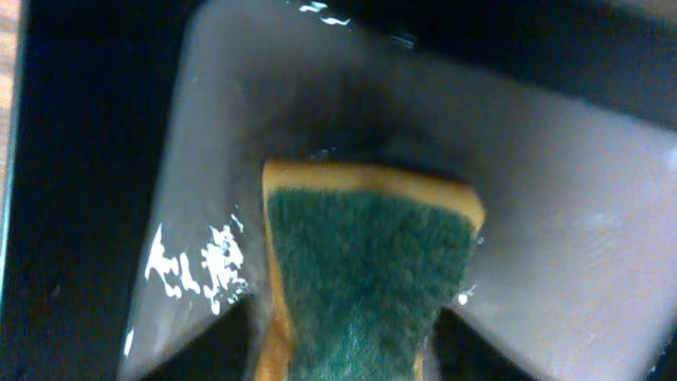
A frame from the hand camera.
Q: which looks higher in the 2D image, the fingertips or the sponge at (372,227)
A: The sponge at (372,227).
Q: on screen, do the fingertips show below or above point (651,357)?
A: Above.
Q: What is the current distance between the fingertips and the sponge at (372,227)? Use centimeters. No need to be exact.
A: About 3 cm.
